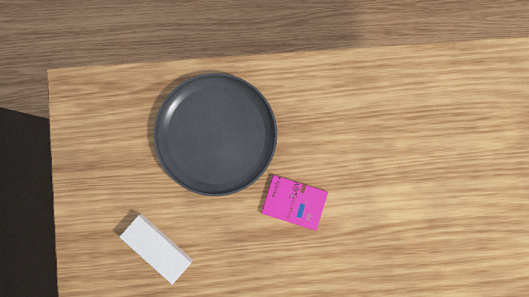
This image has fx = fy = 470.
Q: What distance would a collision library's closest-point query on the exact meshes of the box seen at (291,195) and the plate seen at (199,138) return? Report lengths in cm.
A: 1.1 centimetres
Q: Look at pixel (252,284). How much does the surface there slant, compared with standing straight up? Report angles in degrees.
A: 90°
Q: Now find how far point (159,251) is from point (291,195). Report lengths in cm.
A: 16.2 centimetres
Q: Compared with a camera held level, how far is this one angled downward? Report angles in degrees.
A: 87°
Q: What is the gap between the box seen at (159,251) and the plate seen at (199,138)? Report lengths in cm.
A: 5.6 centimetres
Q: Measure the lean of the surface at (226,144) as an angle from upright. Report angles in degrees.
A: 90°
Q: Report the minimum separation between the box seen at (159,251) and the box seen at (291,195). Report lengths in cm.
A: 9.6 centimetres
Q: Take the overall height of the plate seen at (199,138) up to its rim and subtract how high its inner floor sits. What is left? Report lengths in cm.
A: 1.1 centimetres
